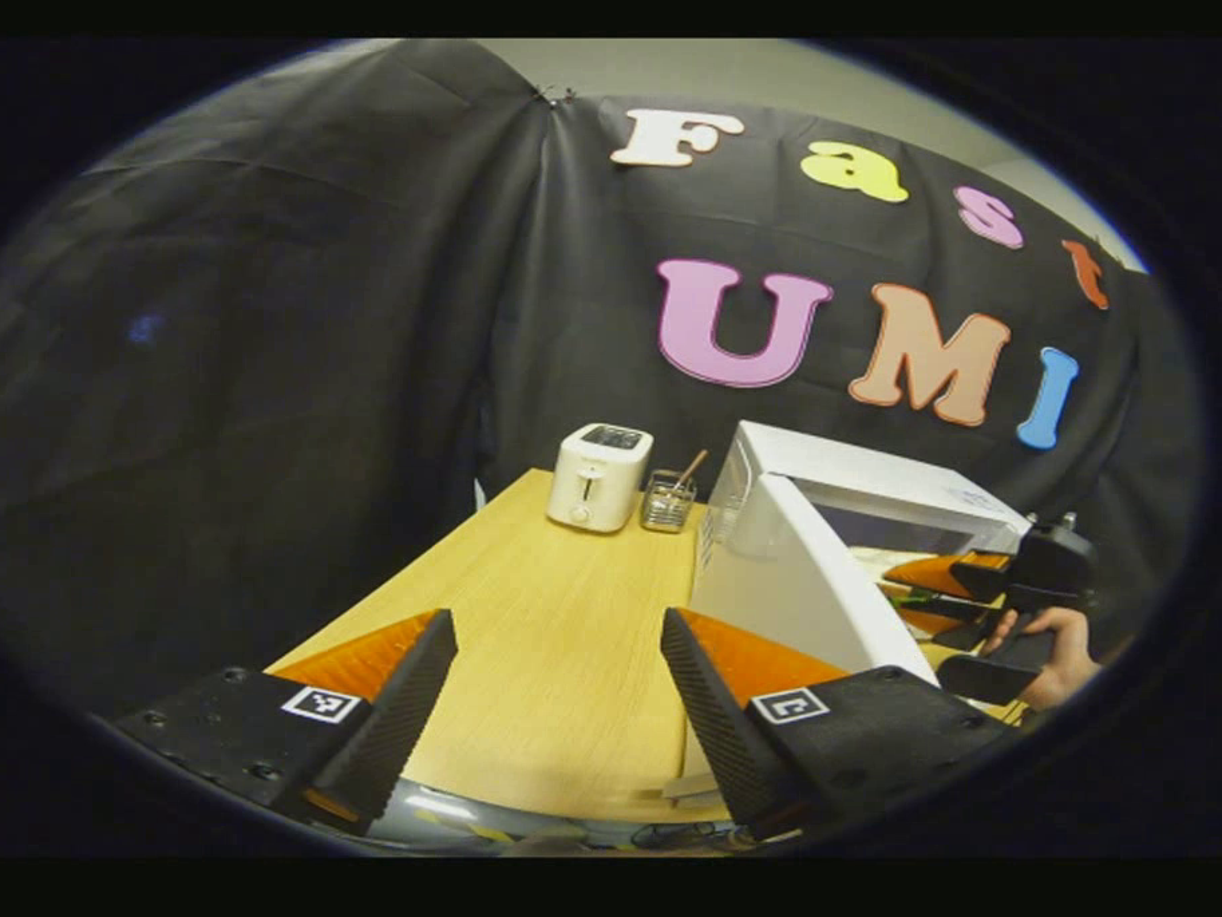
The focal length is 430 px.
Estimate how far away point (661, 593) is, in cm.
50.4
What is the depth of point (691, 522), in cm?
71.3
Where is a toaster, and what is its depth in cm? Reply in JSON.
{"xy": [596, 475], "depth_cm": 59.7}
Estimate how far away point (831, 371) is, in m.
0.64
